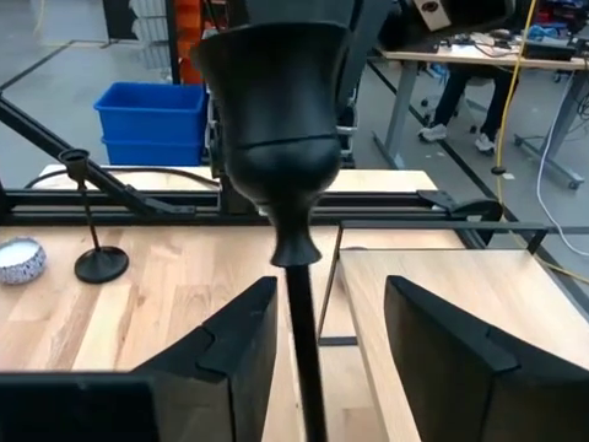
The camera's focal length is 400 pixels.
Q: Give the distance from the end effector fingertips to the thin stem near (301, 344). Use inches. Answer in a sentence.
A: Right now, the thin stem near (301, 344) is 0.8 in from the gripper tips.
